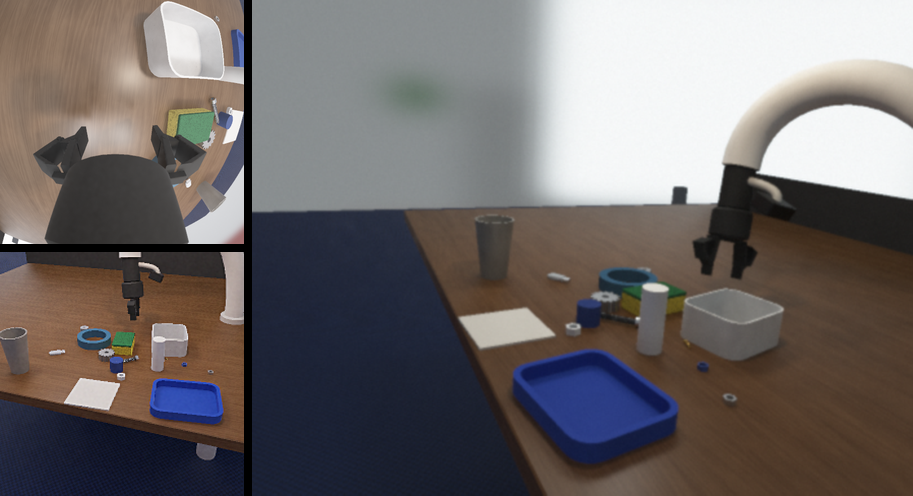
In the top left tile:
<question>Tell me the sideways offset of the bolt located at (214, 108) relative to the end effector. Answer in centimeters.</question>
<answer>19.8 cm right, more or less.</answer>
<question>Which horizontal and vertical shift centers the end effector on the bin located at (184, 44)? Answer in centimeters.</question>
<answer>10.7 cm right and 12.0 cm up should do it.</answer>
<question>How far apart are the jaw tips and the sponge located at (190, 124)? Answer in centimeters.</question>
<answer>11.5 cm away.</answer>
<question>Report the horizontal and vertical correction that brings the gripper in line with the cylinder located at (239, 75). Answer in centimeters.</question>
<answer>Correction is 21.6 cm right and 8.9 cm up.</answer>
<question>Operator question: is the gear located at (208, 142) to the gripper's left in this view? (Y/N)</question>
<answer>N</answer>
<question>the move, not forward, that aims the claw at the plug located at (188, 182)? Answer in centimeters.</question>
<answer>That's 18.8 cm right and 19.9 cm down.</answer>
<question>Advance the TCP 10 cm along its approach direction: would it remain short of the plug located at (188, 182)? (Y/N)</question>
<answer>N</answer>
